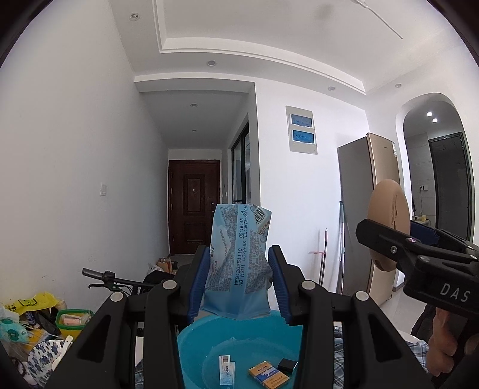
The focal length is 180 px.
which one closer to camera, the round blue plastic basin @ 195,338 or the crinkly blue printed pouch @ 238,263? Reply in plain English.
=> The crinkly blue printed pouch.
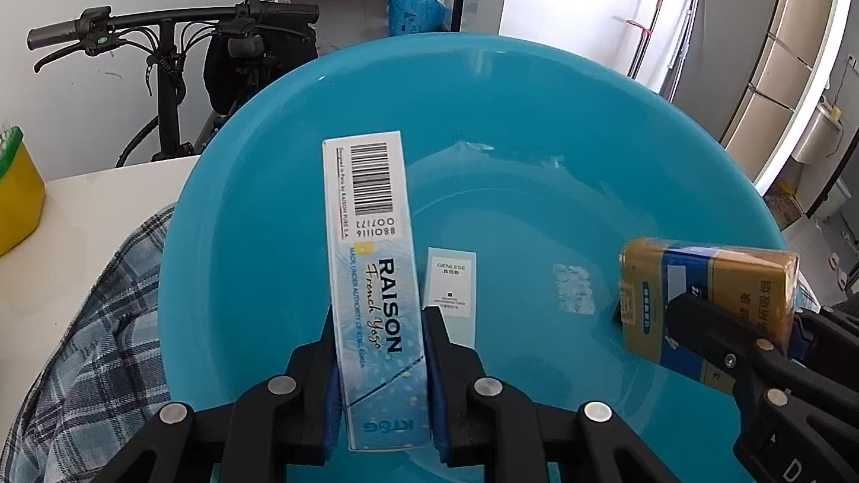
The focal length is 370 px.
which one closer to camera, the blue basin @ 504,89 or the RAISON box @ 370,297? Reply in plain English.
=> The RAISON box.
